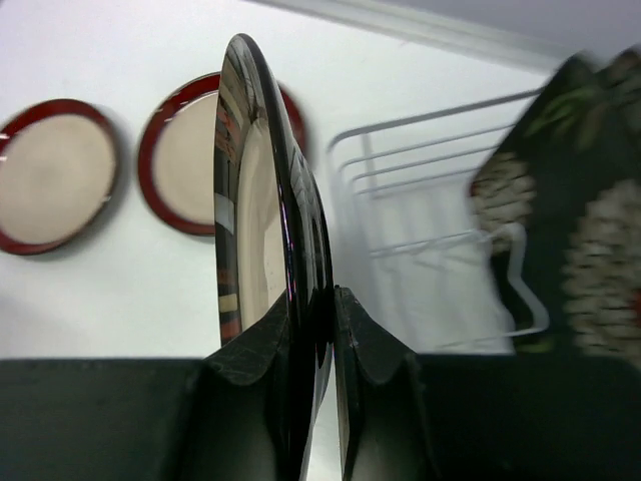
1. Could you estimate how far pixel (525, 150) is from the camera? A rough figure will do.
11 inches
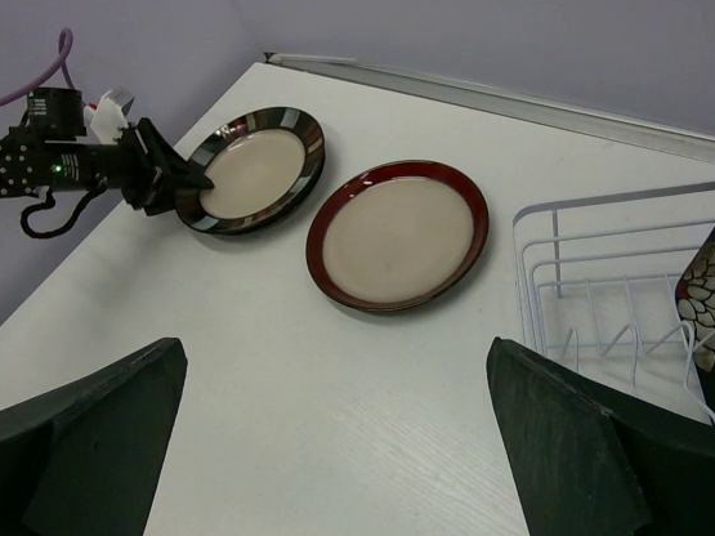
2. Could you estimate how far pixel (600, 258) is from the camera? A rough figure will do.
19 inches
